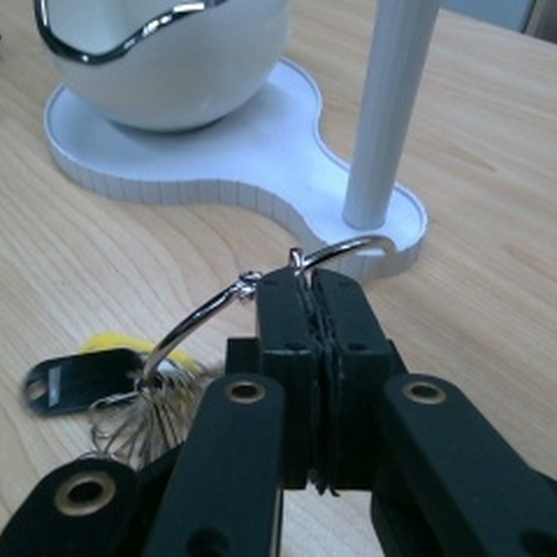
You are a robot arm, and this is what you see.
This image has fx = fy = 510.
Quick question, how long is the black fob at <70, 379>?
Around 43mm
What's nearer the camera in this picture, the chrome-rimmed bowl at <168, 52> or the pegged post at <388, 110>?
The pegged post
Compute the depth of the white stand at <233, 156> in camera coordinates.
Around 270mm
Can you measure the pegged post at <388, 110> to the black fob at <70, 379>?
Around 156mm
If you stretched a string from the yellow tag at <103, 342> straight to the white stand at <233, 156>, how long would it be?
Around 123mm
